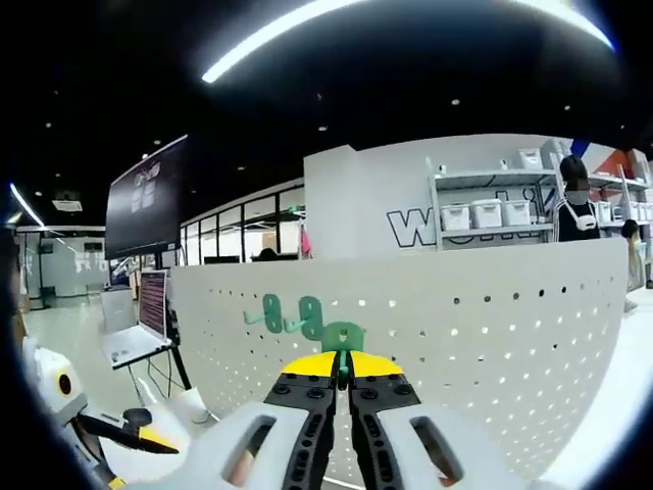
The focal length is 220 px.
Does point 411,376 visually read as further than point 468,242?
No

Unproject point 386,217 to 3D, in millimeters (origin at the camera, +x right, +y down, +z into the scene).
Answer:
(594, -418, 2655)

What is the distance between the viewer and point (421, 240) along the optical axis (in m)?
2.479

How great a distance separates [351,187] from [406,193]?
2.357ft

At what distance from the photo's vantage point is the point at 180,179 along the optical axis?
467 millimetres

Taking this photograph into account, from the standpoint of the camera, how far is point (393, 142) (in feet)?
8.574

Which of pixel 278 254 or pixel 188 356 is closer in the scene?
pixel 188 356

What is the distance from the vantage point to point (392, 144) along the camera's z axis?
103.29 inches

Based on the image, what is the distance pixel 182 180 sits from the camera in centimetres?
46.9

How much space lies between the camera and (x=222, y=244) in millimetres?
4624

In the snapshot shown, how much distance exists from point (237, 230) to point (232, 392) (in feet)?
15.393

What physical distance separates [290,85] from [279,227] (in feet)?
8.793

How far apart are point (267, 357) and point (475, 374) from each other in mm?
226

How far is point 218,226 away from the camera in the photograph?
4.652 metres

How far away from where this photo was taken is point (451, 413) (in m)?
0.047

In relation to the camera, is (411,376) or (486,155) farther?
(486,155)

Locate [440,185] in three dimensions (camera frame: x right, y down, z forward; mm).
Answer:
(1068, -695, 2028)
